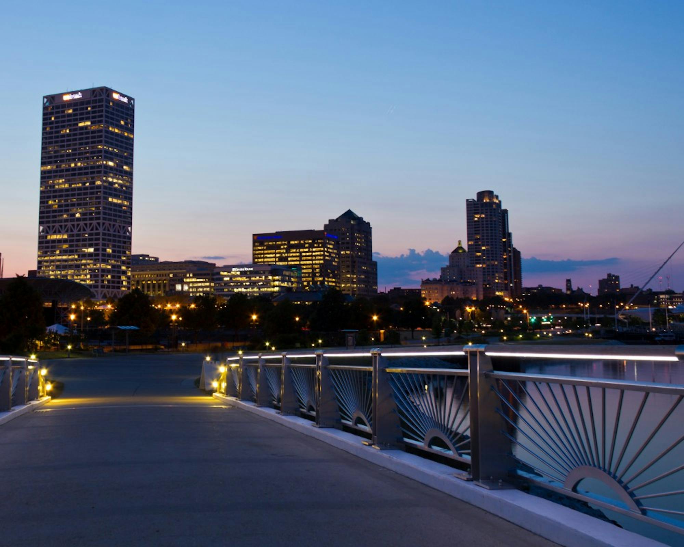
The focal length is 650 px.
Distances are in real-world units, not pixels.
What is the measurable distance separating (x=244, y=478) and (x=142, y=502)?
105 centimetres

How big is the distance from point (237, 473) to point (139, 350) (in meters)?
59.6

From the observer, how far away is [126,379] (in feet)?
95.5

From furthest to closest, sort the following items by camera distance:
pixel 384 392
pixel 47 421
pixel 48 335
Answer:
pixel 48 335 > pixel 47 421 > pixel 384 392

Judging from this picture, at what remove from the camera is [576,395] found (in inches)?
155

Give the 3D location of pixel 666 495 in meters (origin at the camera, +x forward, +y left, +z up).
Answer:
(3.39, -1.68, -1.15)

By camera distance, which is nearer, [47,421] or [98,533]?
[98,533]

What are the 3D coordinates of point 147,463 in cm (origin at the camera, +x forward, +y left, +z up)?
(621, 184, -180)

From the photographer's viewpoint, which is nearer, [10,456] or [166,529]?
[166,529]

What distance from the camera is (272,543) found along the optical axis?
3.75 metres

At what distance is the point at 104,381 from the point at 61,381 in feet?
5.70

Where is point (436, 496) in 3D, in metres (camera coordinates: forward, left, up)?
(4.93, -0.72, -1.68)

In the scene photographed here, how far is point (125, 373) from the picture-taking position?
1325 inches

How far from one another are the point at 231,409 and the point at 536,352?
9.66 metres

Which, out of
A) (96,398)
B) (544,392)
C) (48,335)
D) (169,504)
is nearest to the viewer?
(169,504)

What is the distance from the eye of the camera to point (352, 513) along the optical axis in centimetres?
443

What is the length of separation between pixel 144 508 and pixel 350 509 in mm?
1415

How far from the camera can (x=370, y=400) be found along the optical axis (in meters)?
7.21

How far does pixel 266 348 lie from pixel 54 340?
62.7 ft

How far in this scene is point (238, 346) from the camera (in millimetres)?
64562

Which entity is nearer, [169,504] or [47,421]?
[169,504]

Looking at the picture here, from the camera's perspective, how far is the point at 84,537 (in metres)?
3.82

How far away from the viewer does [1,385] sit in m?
10.7
